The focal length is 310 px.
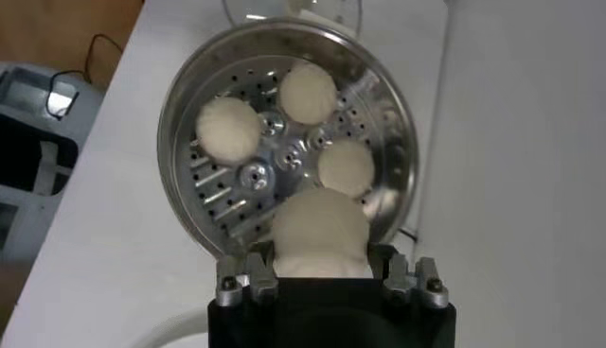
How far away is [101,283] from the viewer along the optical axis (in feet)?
1.477

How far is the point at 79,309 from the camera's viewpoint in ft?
1.435

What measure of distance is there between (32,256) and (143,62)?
714 millimetres

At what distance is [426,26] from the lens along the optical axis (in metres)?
0.688

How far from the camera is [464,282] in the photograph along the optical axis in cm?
46.6

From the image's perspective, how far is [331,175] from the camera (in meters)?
0.383

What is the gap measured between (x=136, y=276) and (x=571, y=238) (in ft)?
1.865

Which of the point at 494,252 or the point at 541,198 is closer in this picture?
the point at 541,198

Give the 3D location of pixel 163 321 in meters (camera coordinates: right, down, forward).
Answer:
(-0.215, 0.219, 0.463)

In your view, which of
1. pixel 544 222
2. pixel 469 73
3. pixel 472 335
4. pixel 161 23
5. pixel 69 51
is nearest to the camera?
pixel 544 222

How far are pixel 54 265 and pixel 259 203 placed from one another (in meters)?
0.321

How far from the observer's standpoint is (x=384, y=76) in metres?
0.379

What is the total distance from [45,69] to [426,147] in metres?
1.123

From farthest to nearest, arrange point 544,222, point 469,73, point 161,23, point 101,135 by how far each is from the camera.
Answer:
point 469,73, point 161,23, point 101,135, point 544,222

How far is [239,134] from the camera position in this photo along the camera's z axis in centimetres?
34.8

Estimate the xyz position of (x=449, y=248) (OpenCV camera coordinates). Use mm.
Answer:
(239, 122, 516)

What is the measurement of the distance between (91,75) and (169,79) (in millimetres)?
898

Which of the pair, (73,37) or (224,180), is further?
(73,37)

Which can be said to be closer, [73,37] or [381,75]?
[381,75]

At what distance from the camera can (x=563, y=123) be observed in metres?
0.390

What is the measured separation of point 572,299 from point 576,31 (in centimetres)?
34.8

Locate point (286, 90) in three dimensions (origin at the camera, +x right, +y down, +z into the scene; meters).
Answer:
(-0.025, -0.108, 0.393)

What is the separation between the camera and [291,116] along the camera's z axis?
1.327ft
